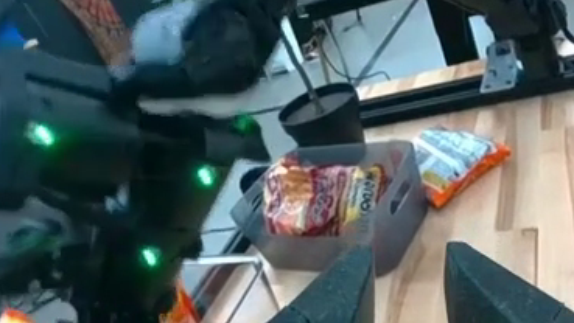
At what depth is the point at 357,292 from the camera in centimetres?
7.8

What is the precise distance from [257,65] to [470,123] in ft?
1.563

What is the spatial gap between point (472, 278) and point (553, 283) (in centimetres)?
38.3

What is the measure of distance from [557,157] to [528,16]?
0.614 feet

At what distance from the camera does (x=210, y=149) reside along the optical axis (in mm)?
288

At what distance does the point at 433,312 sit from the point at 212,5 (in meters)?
0.312

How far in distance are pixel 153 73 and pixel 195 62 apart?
22mm

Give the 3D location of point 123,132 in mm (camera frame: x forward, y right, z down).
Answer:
(260, -78, -14)

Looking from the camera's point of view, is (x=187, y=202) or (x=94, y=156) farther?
(x=187, y=202)

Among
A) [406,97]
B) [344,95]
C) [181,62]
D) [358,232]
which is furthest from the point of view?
[406,97]

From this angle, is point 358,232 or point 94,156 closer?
point 94,156

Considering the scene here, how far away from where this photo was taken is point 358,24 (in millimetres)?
4361

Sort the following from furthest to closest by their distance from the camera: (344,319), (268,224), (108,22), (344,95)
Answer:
(108,22) > (344,95) > (268,224) > (344,319)

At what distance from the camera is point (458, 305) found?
8.9 centimetres

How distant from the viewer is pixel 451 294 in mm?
95

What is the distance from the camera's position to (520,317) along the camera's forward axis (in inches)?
2.61

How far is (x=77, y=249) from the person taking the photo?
29.3cm

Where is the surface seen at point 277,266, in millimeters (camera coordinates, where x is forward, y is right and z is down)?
(595, -9, 123)

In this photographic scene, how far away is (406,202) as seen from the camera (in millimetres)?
517

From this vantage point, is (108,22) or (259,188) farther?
(108,22)

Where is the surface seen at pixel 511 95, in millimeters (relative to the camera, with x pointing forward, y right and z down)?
(689, 321, -96)

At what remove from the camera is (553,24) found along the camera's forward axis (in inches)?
24.03

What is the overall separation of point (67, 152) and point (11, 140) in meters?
0.022
